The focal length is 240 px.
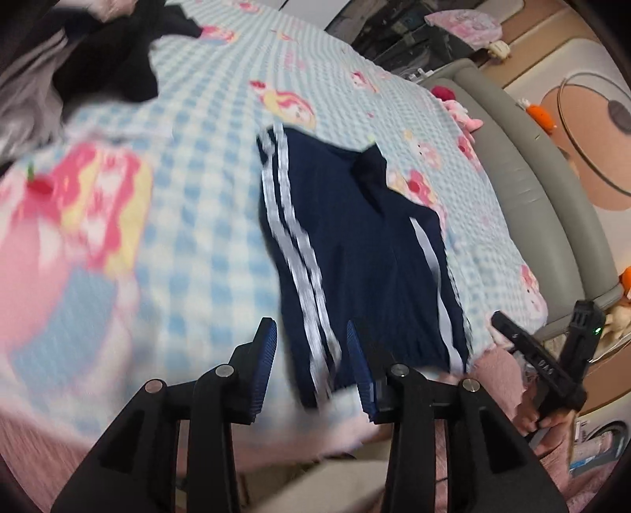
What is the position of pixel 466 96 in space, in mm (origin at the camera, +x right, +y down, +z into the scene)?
(881, -932, 914)

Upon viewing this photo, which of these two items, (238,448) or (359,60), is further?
(359,60)

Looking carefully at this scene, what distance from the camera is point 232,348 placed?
0.466 ft

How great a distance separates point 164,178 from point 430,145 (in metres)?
0.784

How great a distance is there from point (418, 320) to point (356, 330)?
7.42 inches

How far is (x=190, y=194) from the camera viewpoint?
16.4cm

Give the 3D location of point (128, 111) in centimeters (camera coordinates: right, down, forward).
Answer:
(-17.9, -14.9, 15.4)

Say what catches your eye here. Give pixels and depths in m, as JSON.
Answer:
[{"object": "blue-and-white checked blanket", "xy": [205, 189], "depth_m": 0.175}]

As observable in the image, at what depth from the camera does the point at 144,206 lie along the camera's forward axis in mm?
133

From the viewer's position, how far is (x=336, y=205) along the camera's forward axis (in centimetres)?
24.9

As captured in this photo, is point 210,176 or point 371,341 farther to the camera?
point 210,176

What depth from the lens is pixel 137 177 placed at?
0.438 feet

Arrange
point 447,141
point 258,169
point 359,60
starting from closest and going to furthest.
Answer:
point 258,169 < point 447,141 < point 359,60

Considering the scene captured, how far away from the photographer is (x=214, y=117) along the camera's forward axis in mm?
208

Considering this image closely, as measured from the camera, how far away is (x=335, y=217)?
0.242 meters

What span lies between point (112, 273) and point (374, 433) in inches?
10.22

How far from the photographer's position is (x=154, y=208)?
0.452 ft

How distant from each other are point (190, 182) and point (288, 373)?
6.34 inches
